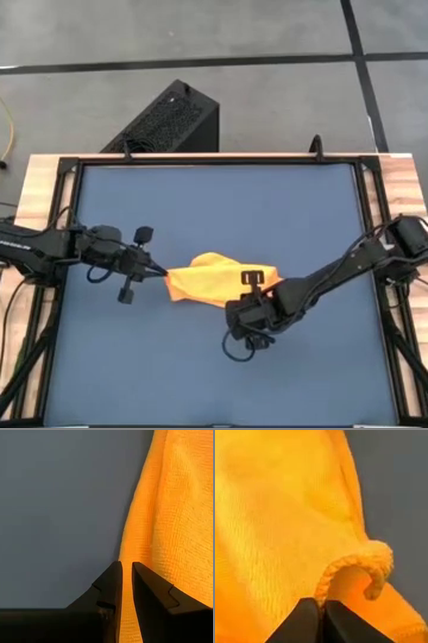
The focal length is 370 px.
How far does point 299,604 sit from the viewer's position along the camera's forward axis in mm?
102

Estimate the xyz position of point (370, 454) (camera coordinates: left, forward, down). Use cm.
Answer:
(-4.0, 31.8, -6.7)

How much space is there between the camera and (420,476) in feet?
0.972

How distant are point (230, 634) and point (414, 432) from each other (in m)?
0.233

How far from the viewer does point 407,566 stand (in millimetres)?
244

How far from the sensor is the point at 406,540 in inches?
10.11

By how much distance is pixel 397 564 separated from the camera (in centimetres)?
24.5

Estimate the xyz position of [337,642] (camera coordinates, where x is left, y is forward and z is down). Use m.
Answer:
(-0.003, 0.083, 0.024)

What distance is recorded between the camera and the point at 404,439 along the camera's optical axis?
0.326m

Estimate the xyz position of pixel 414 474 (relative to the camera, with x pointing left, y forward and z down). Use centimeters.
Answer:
(-7.1, 29.8, -4.7)

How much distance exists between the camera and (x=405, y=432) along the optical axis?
1.091 ft

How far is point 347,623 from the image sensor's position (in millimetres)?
88

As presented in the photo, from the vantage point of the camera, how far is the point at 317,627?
0.284ft
